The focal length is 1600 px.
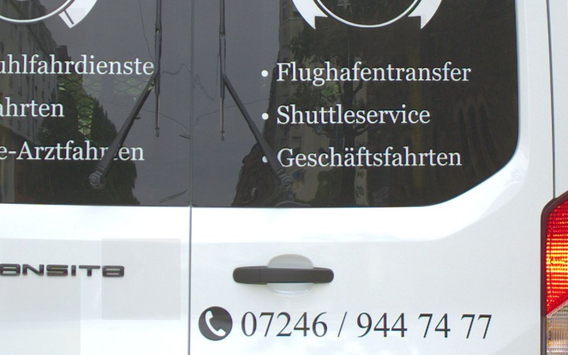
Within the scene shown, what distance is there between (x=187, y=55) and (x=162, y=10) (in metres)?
0.12

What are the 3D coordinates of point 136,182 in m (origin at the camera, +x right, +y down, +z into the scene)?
(-0.35, 0.01, 3.79)

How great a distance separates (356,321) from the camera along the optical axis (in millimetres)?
3758

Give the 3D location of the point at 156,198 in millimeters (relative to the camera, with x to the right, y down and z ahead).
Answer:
(-304, 49, 3799)

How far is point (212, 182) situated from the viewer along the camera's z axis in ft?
12.4

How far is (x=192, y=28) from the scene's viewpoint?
3.80 meters

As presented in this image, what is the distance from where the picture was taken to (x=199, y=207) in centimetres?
381

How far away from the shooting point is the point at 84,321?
3.77m

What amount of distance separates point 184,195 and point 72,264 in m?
0.35

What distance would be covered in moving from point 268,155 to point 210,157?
0.45 feet

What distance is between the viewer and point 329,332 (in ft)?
12.3

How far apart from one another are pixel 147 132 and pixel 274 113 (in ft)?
1.01

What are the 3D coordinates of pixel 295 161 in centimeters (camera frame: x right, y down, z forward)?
(3, -4, 382)

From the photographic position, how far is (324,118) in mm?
3786

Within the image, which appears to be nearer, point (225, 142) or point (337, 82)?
point (225, 142)

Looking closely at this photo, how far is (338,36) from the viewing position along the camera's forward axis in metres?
3.81

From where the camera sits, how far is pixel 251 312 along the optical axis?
12.2ft

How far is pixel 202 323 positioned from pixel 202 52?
24.7 inches

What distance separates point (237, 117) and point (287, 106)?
0.45ft
